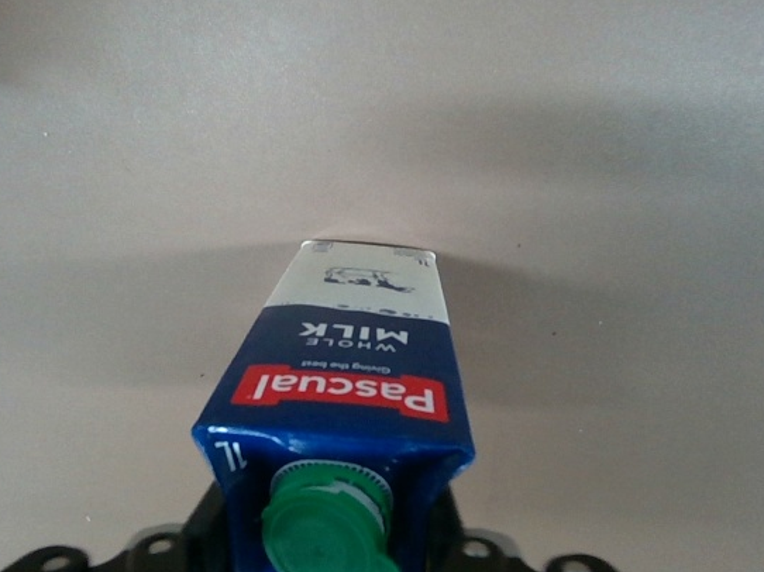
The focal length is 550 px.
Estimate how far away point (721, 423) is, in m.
0.330
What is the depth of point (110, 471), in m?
0.369
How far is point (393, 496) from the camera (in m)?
0.130
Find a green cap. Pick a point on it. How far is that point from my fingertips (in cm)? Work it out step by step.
Where the fingertips would meet: at (332, 519), depth: about 16.4 cm
Green cap: at (333, 540), depth: about 12.0 cm
Ahead = object depth - fingertip depth = 12.0 - 16.4 = -4.4 cm
Right of the fingertips: about 0.3 cm
Down from the fingertips: about -1.2 cm
Straight-line distance = sqrt(ahead^2 + right^2 + down^2) = sqrt((-4.4)^2 + 0.3^2 + (-1.2)^2) = 4.6 cm
